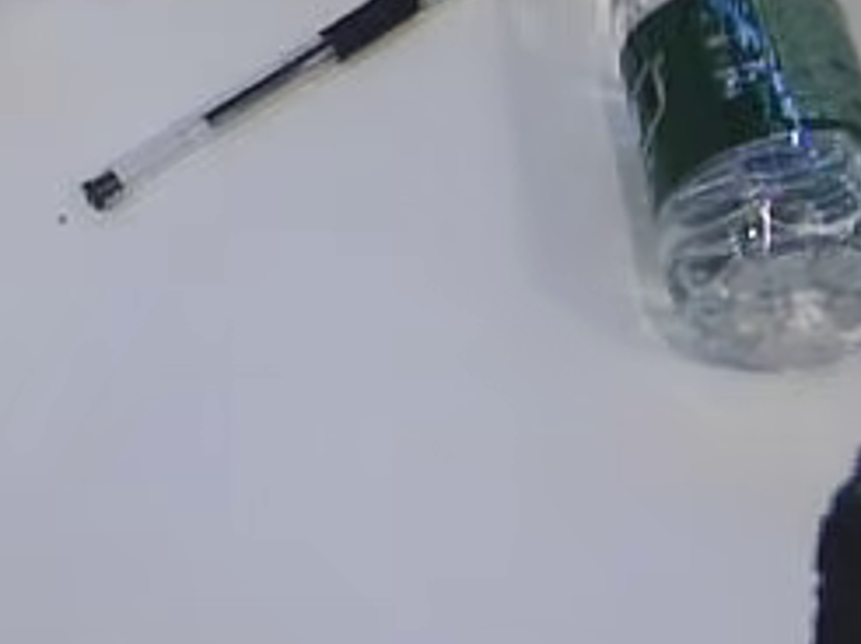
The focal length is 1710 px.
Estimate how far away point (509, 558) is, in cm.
38.6
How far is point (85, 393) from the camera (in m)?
0.41
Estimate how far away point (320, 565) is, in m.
0.39
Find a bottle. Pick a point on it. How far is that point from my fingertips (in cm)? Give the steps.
Where the fingertips would meet: at (385, 496), depth ≈ 12.1 cm
Bottle: at (778, 187), depth ≈ 38.4 cm
Ahead = object depth - fingertip depth = 38.4 - 12.1 = 26.3 cm
Right of the fingertips ≈ 8.6 cm
Down from the fingertips ≈ -1.4 cm
Distance = √(ahead² + right² + down²) = √(26.3² + 8.6² + (-1.4)²) = 27.7 cm
